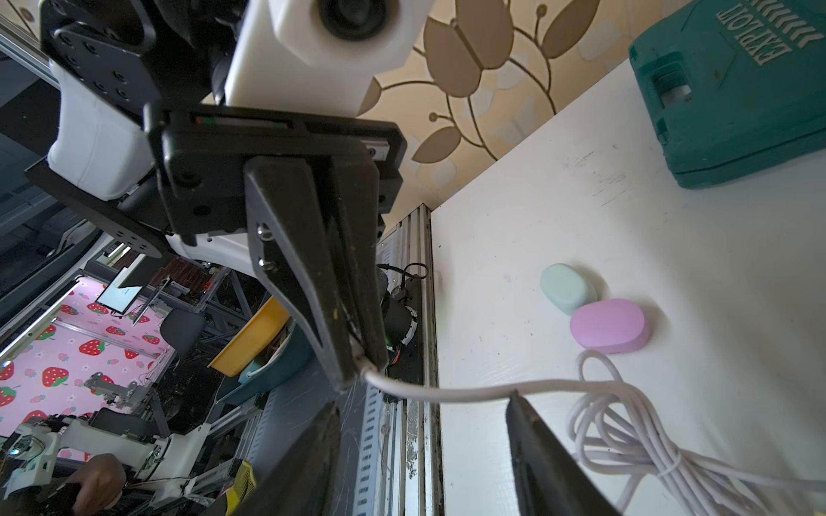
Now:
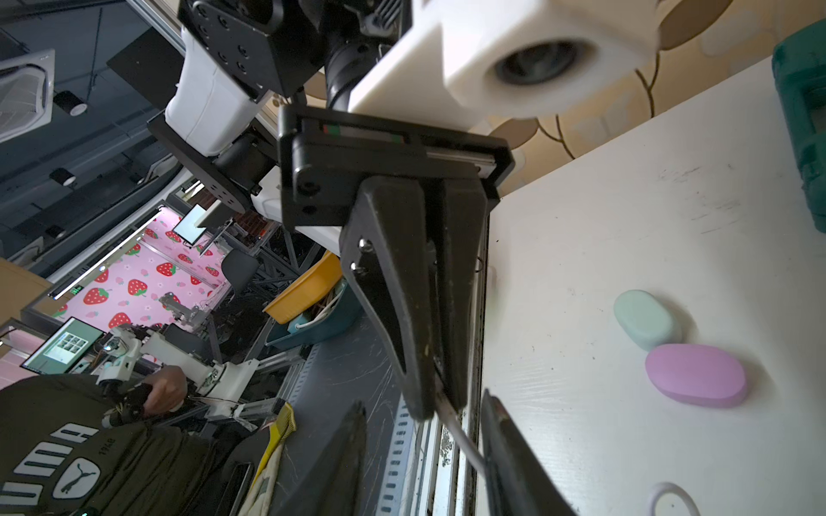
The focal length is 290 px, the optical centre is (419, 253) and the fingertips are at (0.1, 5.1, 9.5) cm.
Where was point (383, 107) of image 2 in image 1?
[257, 98]
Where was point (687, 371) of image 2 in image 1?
[602, 324]
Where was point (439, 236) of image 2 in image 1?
[335, 209]
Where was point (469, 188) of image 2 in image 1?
[358, 161]
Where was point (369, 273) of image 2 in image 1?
[281, 268]
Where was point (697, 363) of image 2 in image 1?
[608, 315]
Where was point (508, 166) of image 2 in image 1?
[401, 145]
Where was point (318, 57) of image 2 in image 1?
[206, 78]
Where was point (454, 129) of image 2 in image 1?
[340, 116]
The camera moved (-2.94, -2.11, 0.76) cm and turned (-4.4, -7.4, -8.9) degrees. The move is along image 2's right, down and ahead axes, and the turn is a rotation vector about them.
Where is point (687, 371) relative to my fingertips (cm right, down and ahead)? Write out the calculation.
Match in image 1: (602, 324)
Lens distortion: small
With the camera's turn undone = (602, 324) rotated by (4.4, 7.4, 8.9) degrees = (642, 339)
Parallax in x = 642 − 687 = -45 px
Pixels from centre = 642 − 419 = 223 px
Depth = (focal length × move right − pixels from centre × move ahead) ÷ parallax = (290 × (-2.94) − 223 × 0.76) ÷ (-45) = (-852.6 − 169.48) ÷ (-45) = -1022.08 ÷ (-45) = 22.7 cm
Right of the camera ≈ 21.0 cm
Down from the camera ≈ 8.7 cm
Offset = (right, down, depth) − fingertips = (21.0, 8.7, 22.7) − (0.1, 5.1, 9.5) = (20.9, 3.6, 13.2) cm
Between the fingers? no
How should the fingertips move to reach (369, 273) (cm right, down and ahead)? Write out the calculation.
Match in image 1: (281, 268)
Lens distortion: small
With the camera's turn undone = (281, 268) rotated by (4.4, 7.4, 8.9) degrees = (325, 228)
Parallax in y = 228 − 273 = -45 px
Pixels from centre = 228 − 253 = -25 px
Depth = (focal length × move down − pixels from centre × move ahead) ÷ parallax = (290 × (-2.11) − (-25) × 0.76) ÷ (-45) = (-611.9 − (-19)) ÷ (-45) = -592.9 ÷ (-45) = 13.2 cm
Right of the camera = (x − centre x) × depth ÷ focal length = (369 − 419) × 13.2 ÷ 290 = -2.3 cm
Down from the camera = (y − centre y) × depth ÷ focal length = (273 − 253) × 13.2 ÷ 290 = 0.9 cm
Offset = (right, down, depth) − fingertips = (-2.3, 0.9, 13.2) − (0.1, 5.1, 9.5) = (-2.4, -4.2, 3.7) cm
Between the fingers? no
